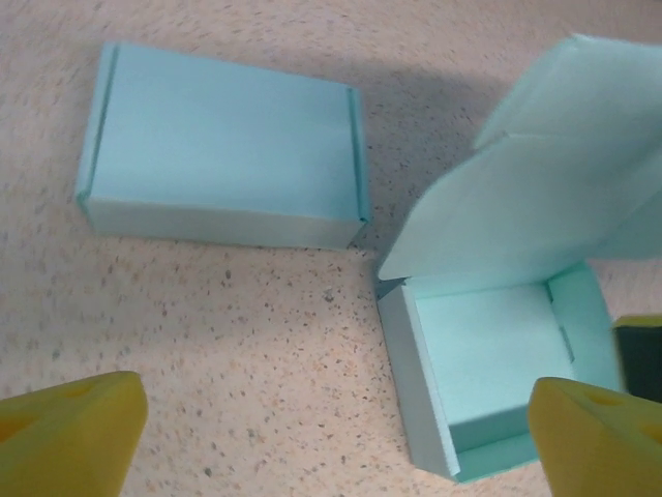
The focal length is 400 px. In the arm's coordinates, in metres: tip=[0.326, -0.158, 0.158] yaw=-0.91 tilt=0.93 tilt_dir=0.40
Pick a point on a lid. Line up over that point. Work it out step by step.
Lid: pixel (528, 197)
Spot straight below the gripper: (250, 411)
Offset right in the image ≈ 0.112 m
Offset up in the image ≈ 0.097 m
Image right, in the arm's axes = (cos(yaw), sin(yaw)) = (cos(-0.91), sin(-0.91)) = (0.614, -0.790)
Image up, in the arm's axes = (-sin(yaw), cos(yaw)) = (0.790, 0.614)
Move = offset right · image right + offset up · image up = 0.112 · (0.614, -0.790) + 0.097 · (0.790, 0.614) = (0.145, -0.029) m
New position = tip + move = (0.326, -0.158) + (0.145, -0.029) = (0.471, -0.187) m
Distance to move = √(0.145² + (-0.029)²) = 0.148 m
Lined up already (within 0.02 m)? 0.148 ≥ 0.02, so no
